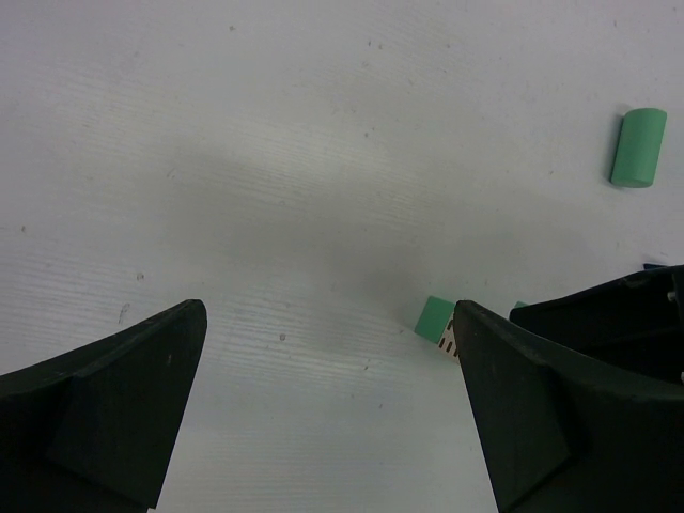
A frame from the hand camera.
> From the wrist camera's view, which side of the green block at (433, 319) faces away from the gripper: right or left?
Right.
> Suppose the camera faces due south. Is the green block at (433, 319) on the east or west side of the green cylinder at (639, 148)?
East.
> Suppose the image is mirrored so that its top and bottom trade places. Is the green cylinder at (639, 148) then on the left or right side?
Right.
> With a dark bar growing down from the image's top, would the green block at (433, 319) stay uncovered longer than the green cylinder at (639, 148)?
Yes.
